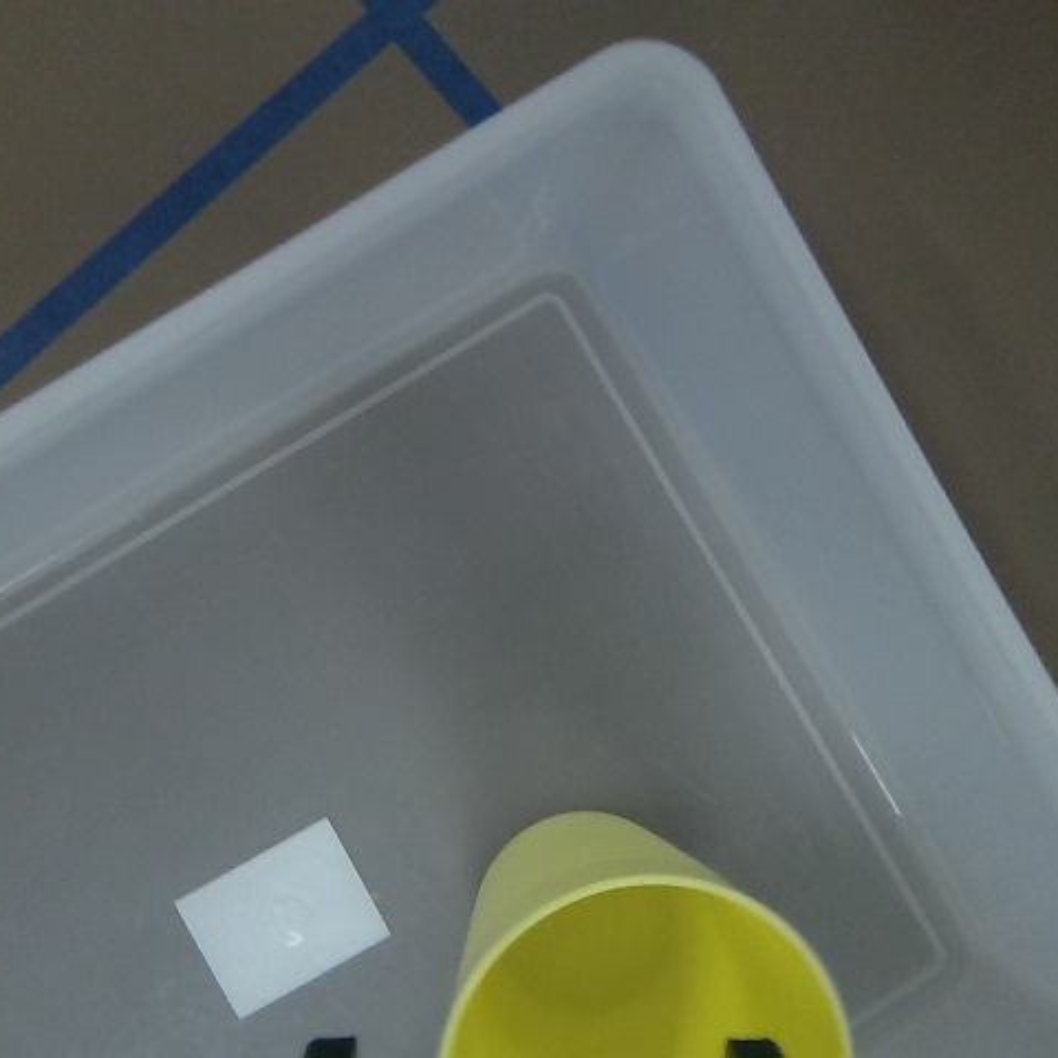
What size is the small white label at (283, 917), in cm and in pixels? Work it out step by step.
Real span ≈ 4.5 cm
Edge pixels: (207, 960), (358, 876)
Apparent span = √((358 - 207)² + (960 - 876)²) = 173 px
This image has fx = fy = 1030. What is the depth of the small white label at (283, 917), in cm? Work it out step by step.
Depth = focal length · real span / apparent span = 1030 · 4.5 / 173 = 26.8 cm
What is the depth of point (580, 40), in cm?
27.2
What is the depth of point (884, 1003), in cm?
27.7
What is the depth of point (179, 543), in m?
0.27
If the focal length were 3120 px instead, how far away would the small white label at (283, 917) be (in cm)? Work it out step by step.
Depth = focal length · real span / apparent span = 3120 · 4.5 / 173 = 81.2 cm
